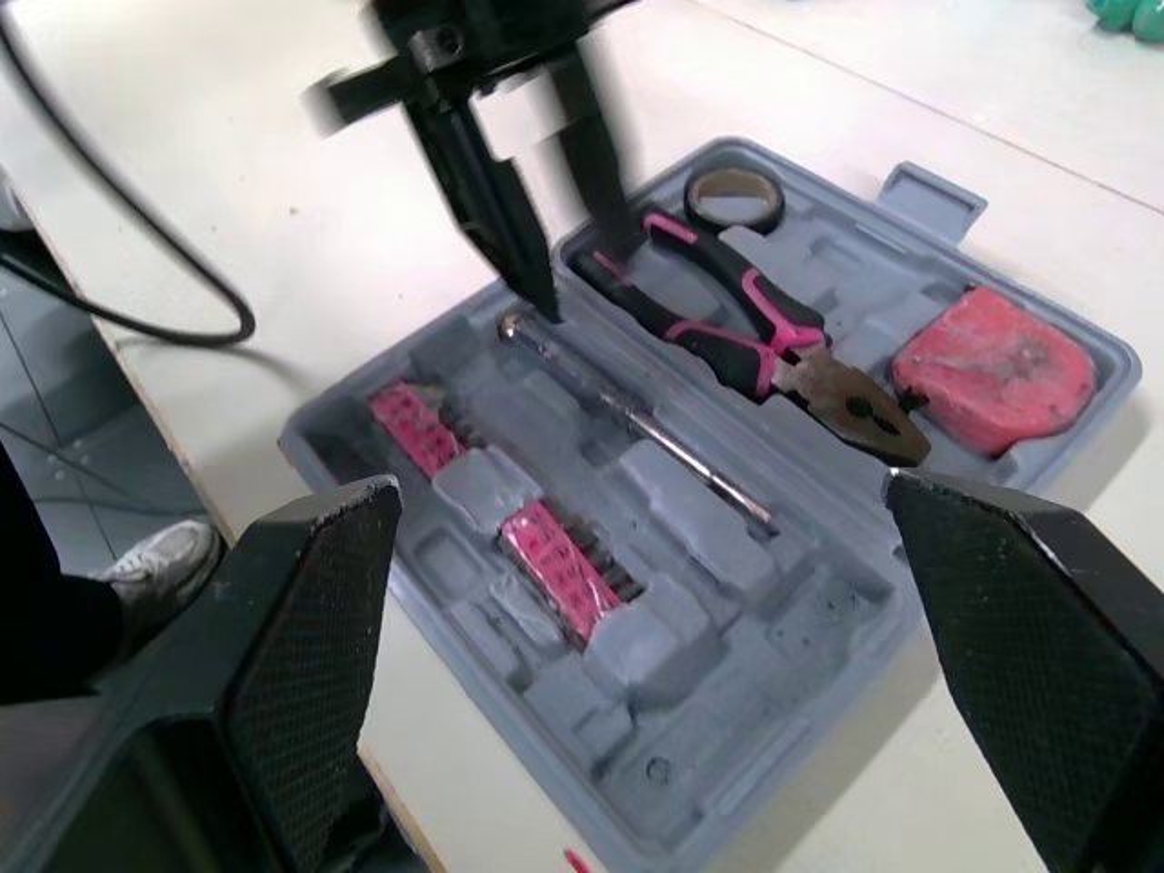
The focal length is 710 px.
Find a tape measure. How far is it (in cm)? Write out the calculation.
Pixel: (992, 373)
Opposite edges: (935, 321), (1061, 430)
Size in the image = √((1061 − 935)² + (430 − 321)²) = 167 px
True size ≈ 5.9 cm
Depth = focal length × true size / size in the image = 710 × 5.9 / 167 = 25.1 cm
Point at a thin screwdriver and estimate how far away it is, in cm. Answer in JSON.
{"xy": [666, 439], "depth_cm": 25.4}
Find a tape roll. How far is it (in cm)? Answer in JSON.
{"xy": [732, 191], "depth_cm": 33.2}
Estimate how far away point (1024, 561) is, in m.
0.071
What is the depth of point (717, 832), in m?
0.178
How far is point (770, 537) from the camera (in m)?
0.230
